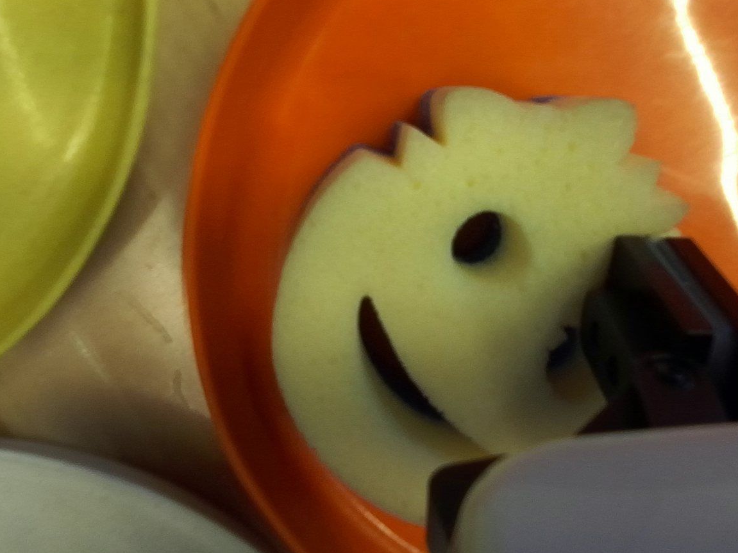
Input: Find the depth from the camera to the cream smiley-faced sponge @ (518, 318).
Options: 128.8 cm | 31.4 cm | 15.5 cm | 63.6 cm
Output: 15.5 cm
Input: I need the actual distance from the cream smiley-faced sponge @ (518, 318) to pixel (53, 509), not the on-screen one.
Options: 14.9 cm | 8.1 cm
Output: 14.9 cm
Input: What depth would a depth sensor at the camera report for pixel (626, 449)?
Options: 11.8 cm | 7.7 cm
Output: 7.7 cm
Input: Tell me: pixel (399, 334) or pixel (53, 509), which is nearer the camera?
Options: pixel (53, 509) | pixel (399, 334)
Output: pixel (399, 334)
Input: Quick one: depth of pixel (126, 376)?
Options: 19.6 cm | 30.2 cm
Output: 19.6 cm
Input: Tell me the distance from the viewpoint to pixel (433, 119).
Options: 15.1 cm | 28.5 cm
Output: 15.1 cm
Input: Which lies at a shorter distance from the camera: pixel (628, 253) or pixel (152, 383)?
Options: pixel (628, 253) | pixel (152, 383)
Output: pixel (628, 253)
